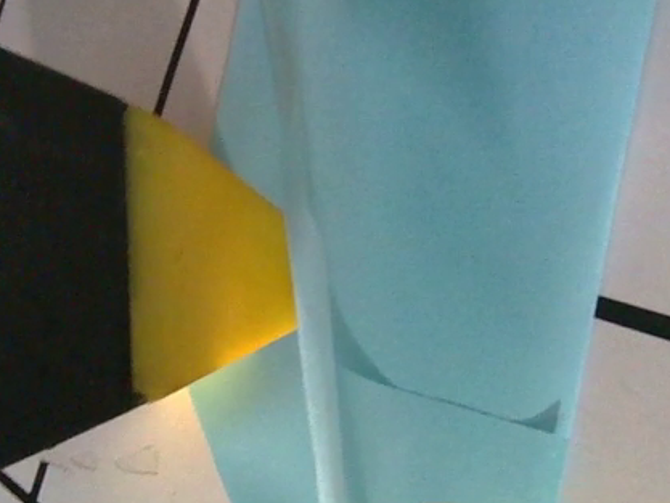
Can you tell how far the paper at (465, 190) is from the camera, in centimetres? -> About 13 cm
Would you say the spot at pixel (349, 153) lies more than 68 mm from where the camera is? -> Yes
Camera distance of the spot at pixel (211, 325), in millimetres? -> About 80 mm
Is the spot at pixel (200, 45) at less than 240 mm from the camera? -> Yes
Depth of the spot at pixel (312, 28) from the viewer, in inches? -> About 6 in
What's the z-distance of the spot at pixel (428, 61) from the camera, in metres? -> About 0.13 m
